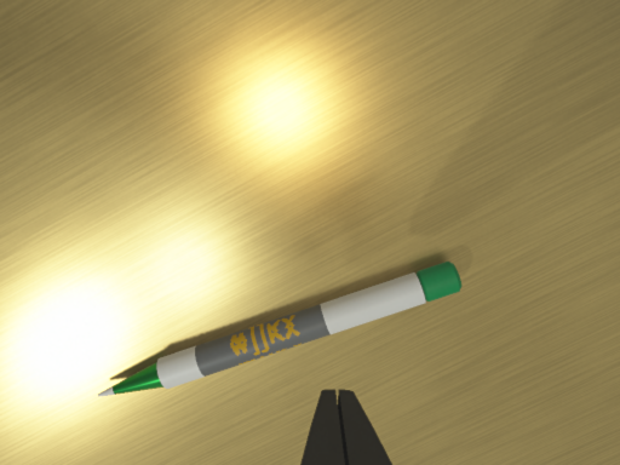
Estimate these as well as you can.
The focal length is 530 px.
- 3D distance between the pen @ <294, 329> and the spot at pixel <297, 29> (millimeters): 79
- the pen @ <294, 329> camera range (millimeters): 147
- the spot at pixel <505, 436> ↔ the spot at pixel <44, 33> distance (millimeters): 178
